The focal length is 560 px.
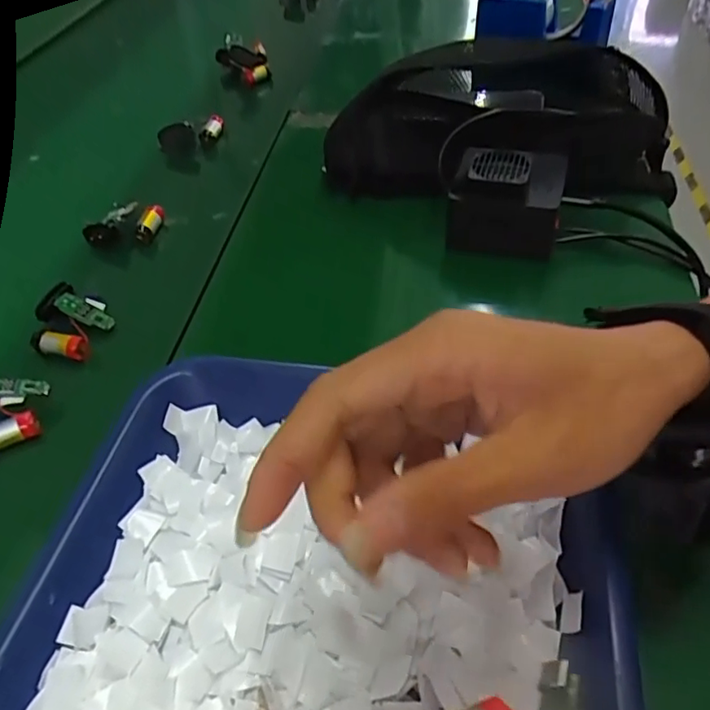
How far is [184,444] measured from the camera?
1.028 feet

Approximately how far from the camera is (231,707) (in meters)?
0.22

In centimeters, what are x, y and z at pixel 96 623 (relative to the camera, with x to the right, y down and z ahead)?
(-11.7, 12.1, 25.1)

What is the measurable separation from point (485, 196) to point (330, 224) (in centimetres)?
18.4

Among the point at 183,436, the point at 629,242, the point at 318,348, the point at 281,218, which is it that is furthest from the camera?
the point at 318,348

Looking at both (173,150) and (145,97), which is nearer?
(173,150)

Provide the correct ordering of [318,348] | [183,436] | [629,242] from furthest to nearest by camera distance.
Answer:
[318,348], [629,242], [183,436]

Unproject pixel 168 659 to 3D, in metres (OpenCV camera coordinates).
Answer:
(-0.080, 0.132, 0.240)

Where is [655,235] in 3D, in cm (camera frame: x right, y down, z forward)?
(21.0, -8.3, 38.8)

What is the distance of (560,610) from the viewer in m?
0.23

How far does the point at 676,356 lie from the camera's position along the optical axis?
19.1 centimetres

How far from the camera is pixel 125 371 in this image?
402 mm

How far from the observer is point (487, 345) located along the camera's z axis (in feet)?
0.53

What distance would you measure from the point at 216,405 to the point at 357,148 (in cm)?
25.1

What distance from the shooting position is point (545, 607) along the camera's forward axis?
23.6 cm

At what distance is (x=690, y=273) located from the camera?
0.38 m

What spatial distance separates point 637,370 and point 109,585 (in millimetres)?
243

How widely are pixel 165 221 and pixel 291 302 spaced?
168 mm

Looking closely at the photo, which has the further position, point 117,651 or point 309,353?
point 309,353

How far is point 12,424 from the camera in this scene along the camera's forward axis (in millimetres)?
329

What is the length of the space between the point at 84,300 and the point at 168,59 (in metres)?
1.03

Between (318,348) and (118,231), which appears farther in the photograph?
(318,348)

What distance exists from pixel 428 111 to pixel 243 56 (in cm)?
31.5
